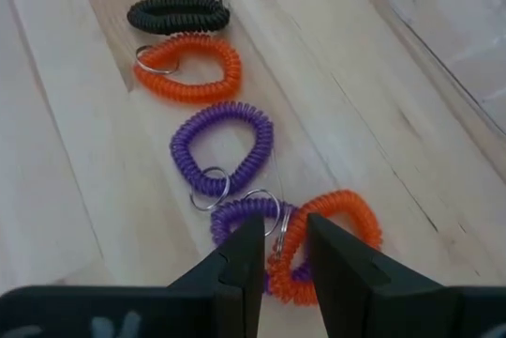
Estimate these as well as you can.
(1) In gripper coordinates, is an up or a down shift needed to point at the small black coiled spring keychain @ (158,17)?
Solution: Up.
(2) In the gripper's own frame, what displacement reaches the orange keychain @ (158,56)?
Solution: 67 mm to the left, then 56 mm up, then 89 mm forward.
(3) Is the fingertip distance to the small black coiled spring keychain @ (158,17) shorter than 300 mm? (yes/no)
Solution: Yes.
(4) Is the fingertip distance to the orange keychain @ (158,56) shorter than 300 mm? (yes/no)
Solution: Yes.
